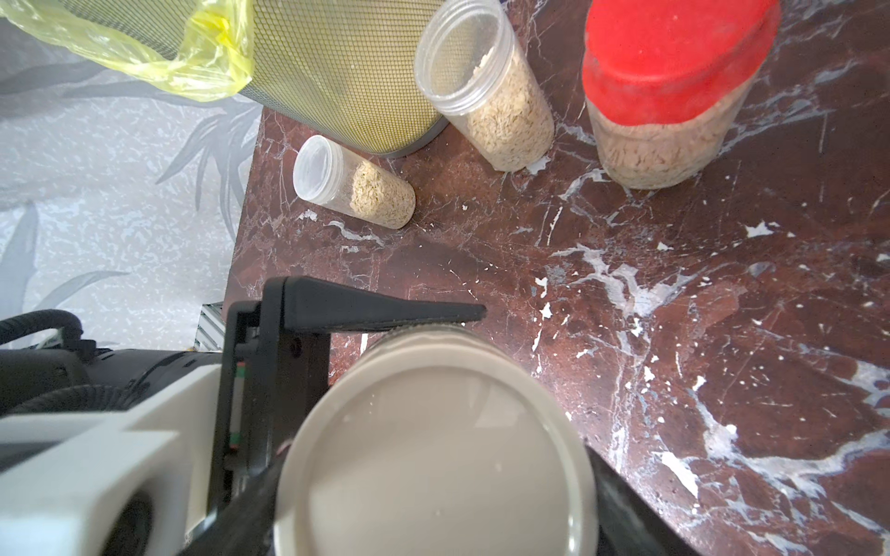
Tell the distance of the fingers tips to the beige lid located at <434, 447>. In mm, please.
23 mm
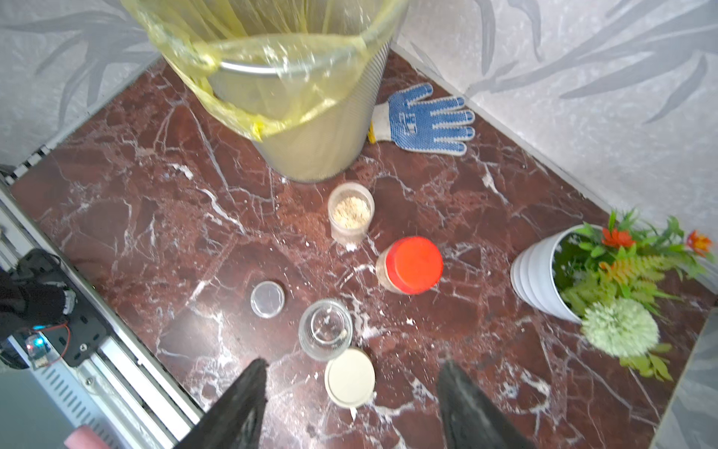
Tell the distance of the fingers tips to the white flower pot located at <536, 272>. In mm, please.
385 mm
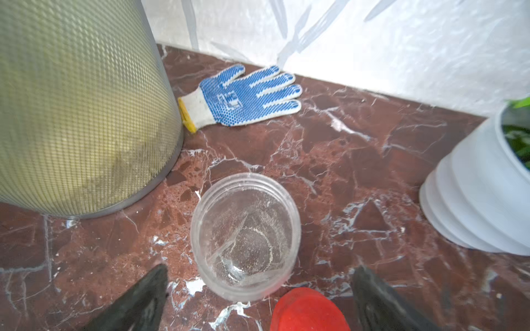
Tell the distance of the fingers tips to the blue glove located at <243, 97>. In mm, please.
290 mm
